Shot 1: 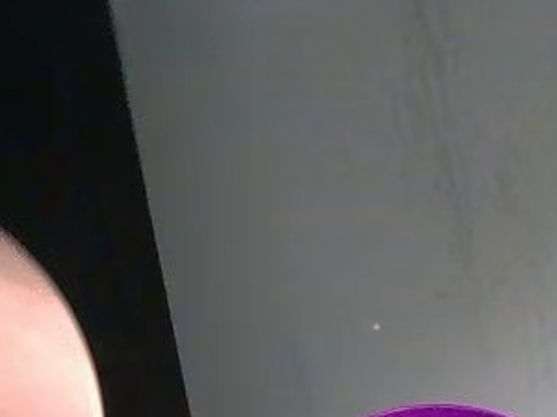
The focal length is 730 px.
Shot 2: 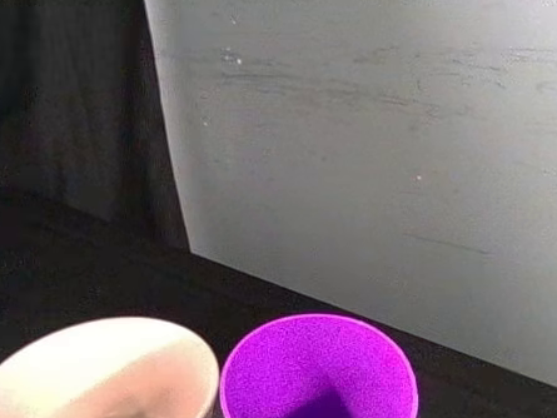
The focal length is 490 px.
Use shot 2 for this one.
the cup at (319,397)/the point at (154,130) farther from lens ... point at (154,130)
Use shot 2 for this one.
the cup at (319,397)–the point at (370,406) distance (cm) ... 1.7
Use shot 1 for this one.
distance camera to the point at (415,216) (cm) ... 71.7
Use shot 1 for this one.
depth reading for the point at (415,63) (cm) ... 73.8
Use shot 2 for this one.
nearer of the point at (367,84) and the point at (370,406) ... point at (370,406)
